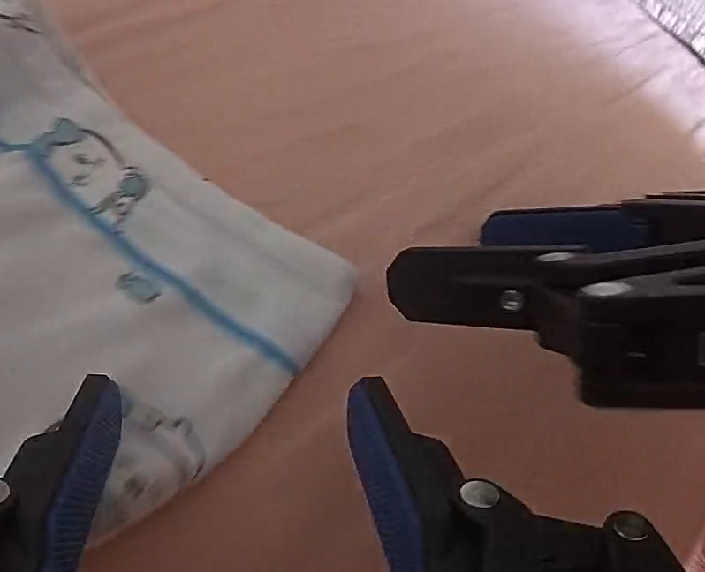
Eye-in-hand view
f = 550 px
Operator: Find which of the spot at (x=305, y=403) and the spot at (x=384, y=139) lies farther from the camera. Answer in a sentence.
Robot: In this photo, of the spot at (x=305, y=403) and the spot at (x=384, y=139), the more distant one is the spot at (x=384, y=139).
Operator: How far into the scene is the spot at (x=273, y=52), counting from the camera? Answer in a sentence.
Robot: From where the picture was taken, the spot at (x=273, y=52) is about 0.197 m away.
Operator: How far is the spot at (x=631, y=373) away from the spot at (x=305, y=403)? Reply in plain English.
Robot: Straight-line distance, the spot at (x=631, y=373) to the spot at (x=305, y=403): 0.085 m.
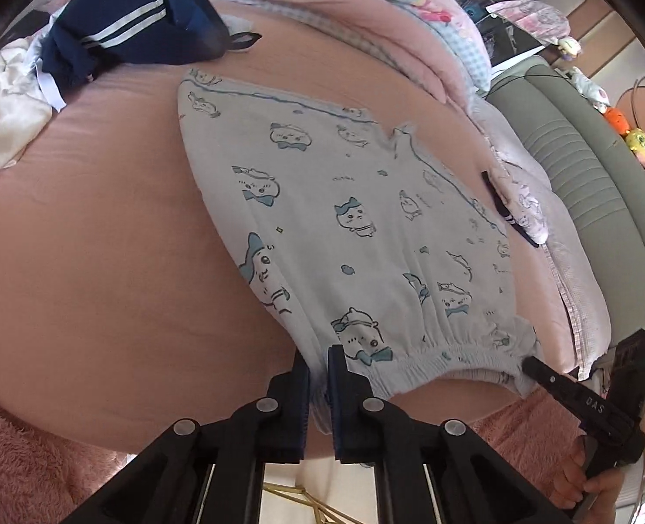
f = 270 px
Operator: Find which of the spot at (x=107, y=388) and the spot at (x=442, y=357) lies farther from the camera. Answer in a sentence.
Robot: In this photo, of the spot at (x=107, y=388) and the spot at (x=442, y=357), the more distant one is the spot at (x=442, y=357).
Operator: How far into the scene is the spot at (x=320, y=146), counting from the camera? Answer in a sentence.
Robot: From where the picture was taken, the spot at (x=320, y=146) is about 0.245 m away.
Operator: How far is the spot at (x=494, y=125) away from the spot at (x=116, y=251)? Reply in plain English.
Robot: Straight-line distance, the spot at (x=494, y=125) to the spot at (x=116, y=251): 1.178 m.
